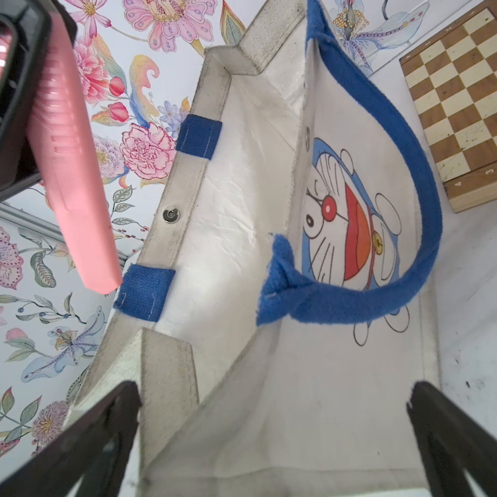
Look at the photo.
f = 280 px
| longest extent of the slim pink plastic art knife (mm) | 118 |
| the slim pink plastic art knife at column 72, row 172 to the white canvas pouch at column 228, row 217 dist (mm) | 138 |
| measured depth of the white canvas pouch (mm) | 269 |
